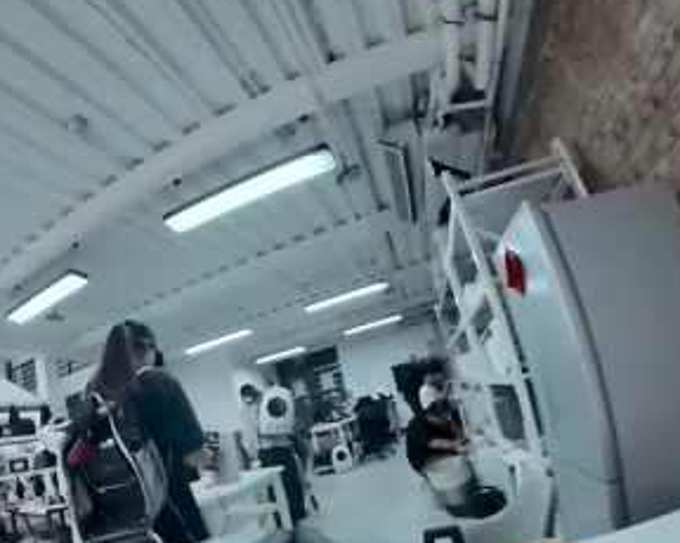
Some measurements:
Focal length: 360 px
Find the depth of point x=508, y=161. Give it in m. Answer: 2.56 meters
Point x=81, y=263 vs point x=275, y=265, which is nearer the lens? Answer: Point x=81, y=263
How far away does point x=79, y=171 sit from the point where this was shot, in m? Answer: 2.10 meters
Find the real distance, not the image one, between point x=508, y=161 and point x=81, y=263. Give it in m. Answer: 3.83 meters
Tell me how far into the scene point x=48, y=114 sits, measured from the camera. Give it in m. Answer: 1.64 meters
In terms of distance from the camera, does point x=128, y=218 exceed point x=234, y=185? (Y/N) Answer: Y
Kindly provide the distance between point x=128, y=218 and point x=275, y=265. Give it in m. Answer: 1.75 meters
